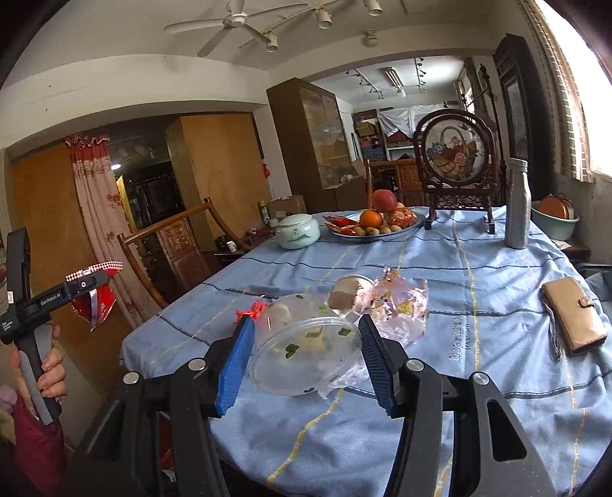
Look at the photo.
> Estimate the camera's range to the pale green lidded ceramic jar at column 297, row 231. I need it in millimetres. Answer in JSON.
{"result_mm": 688}
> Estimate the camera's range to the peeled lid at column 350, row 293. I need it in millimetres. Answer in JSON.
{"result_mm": 348}
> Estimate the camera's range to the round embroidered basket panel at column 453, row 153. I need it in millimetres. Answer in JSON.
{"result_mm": 538}
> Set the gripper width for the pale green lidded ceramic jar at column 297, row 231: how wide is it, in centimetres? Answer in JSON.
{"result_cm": 13.7}
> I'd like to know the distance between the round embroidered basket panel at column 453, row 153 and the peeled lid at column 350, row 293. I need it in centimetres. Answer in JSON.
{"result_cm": 54.3}
